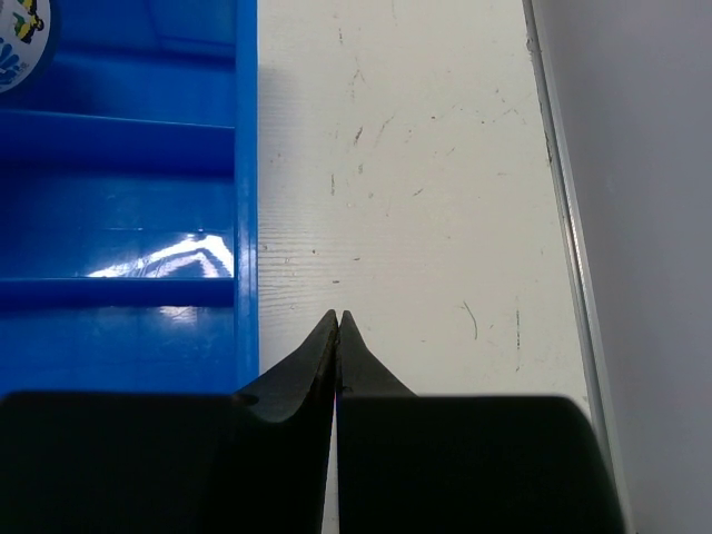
Less than 400 millimeters from the camera: is that where the bare table @ <423, 166> is? yes
Less than 410 millimeters from the camera: is that where the surface at <441, 381> is? yes
Less than 200 millimeters from the camera: is that where the surface at <405, 176> is? no
